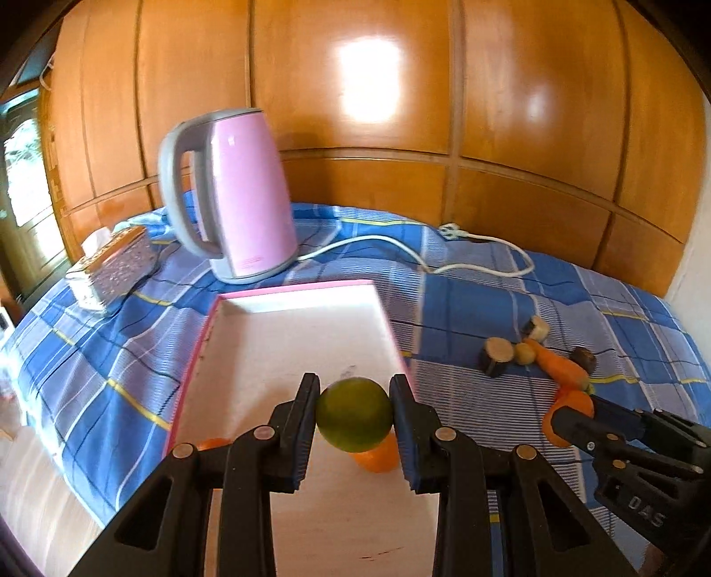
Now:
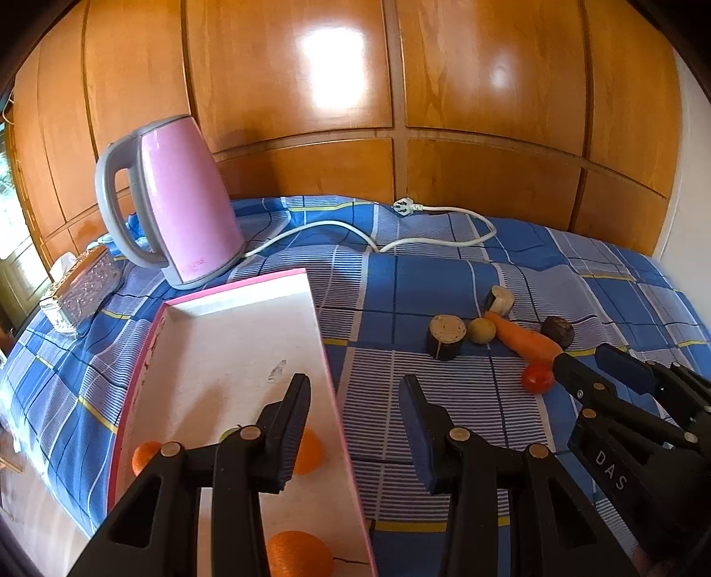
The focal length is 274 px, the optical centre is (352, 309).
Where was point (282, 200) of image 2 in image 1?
[335, 209]
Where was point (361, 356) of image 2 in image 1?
[423, 368]
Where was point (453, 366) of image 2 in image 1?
[499, 383]
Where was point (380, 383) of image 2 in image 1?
[442, 393]
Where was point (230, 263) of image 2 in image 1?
[285, 264]
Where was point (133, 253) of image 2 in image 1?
[191, 239]
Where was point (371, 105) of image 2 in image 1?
[429, 131]
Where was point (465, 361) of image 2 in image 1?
[509, 379]
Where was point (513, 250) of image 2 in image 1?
[546, 284]
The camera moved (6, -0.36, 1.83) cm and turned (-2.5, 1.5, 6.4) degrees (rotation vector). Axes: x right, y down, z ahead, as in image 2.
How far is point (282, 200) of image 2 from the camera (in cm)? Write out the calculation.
Match in image 1: (335, 209)
Lens distortion: too large to triangulate
Depth ≈ 46.2 cm
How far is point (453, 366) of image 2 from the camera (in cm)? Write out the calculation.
Match in image 1: (499, 383)
Lens distortion: too large to triangulate
Depth ≈ 22.9 cm
